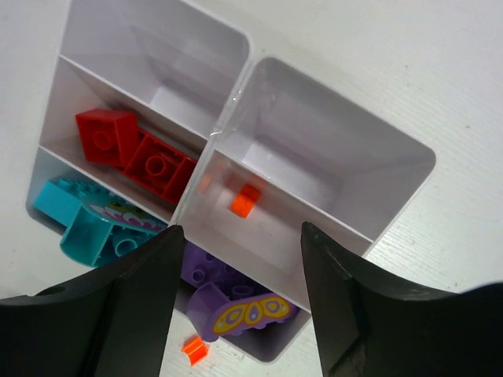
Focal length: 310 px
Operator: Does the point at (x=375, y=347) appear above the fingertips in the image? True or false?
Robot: false
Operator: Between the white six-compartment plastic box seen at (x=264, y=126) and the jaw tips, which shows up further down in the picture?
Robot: the jaw tips
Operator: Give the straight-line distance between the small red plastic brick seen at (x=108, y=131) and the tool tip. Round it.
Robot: 11 cm
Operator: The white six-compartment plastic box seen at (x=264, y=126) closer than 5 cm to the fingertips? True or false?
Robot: false
